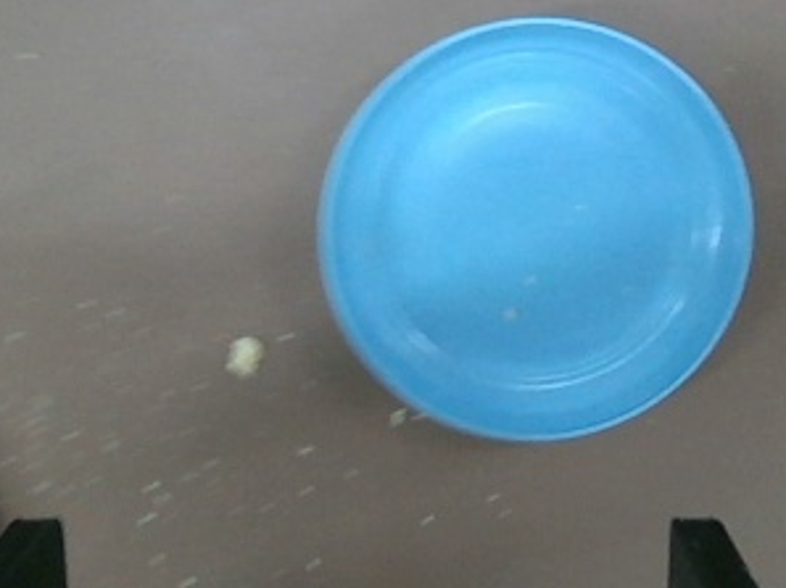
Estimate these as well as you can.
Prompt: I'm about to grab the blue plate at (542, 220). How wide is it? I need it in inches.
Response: 8.0 in.

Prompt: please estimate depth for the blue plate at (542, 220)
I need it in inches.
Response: 19.3 in.

